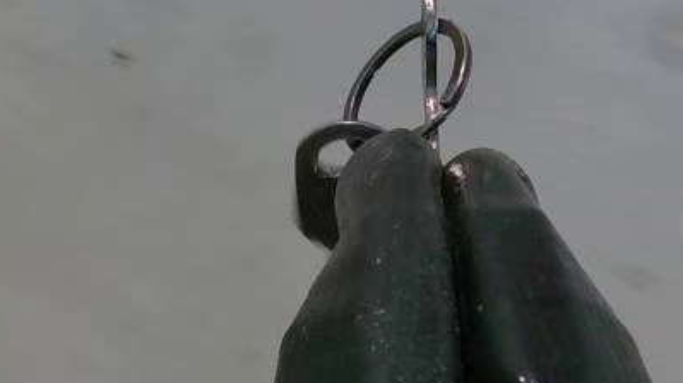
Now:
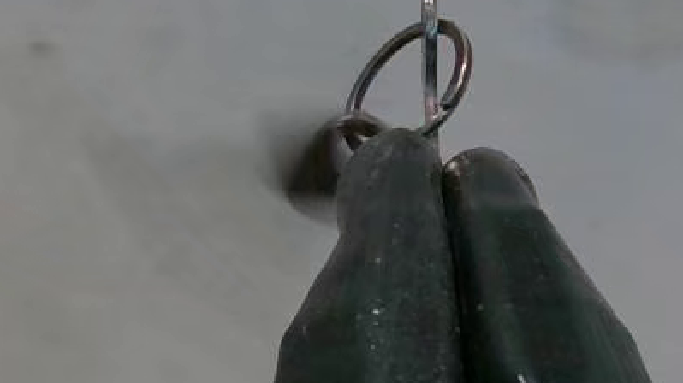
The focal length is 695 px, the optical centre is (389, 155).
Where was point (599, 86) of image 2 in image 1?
out of view
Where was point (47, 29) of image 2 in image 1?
[131, 39]
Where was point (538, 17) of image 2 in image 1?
[633, 36]
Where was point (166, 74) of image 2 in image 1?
[262, 82]
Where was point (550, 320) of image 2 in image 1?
on the gripper
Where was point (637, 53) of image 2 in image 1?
out of view
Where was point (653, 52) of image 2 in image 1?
out of view
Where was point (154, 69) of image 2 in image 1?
[249, 77]
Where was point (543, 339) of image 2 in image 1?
on the gripper
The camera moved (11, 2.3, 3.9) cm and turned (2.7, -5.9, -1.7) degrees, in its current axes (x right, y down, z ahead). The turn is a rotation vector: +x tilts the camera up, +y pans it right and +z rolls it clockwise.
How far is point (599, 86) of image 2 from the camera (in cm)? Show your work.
In image 1: out of view, so can't triangulate
Estimated depth ≈ 34.7 cm
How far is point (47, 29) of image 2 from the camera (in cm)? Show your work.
In image 1: (131, 39)
Lens distortion: small
Corrected for the turn = (131, 39) rotated by (-2.7, 5.9, 1.7) degrees = (214, 69)
Disparity in x = 214 - 47 = 167 px
Pixels from centre = 214 - 389 = -175 px
Depth = (focal length × move right - pixels from centre × move ahead) / disparity = (695 × 11 - (-175) × 3.9) / 167 = (7645 - (-682.5)) / 167 = 8327.5 / 167 = 49.9 cm
